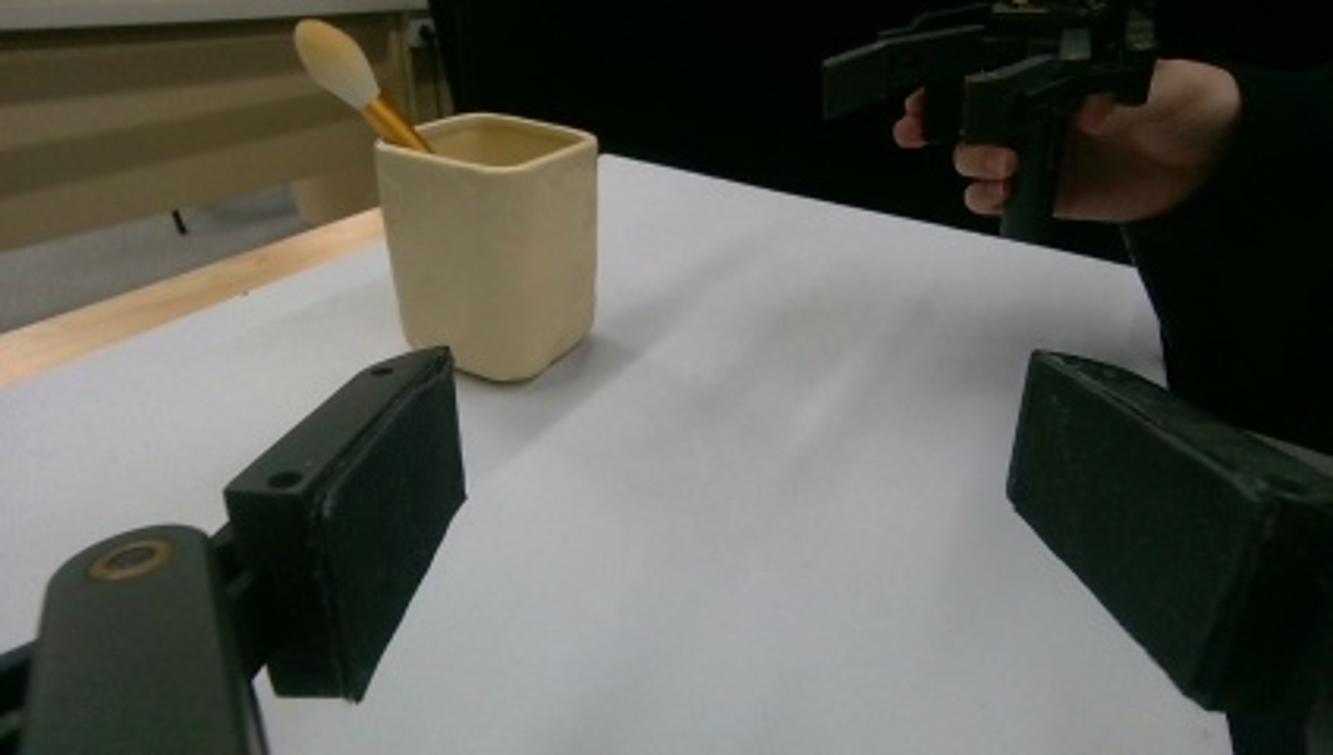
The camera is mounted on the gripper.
Which edge of the photo, left or right, is the gold ferrule nearer to? Return JSON. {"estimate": "left"}
Suppose the photo fades out column by column, beginning on the right. Is the gold ferrule gone before the middle of the picture? Return JSON. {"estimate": "no"}
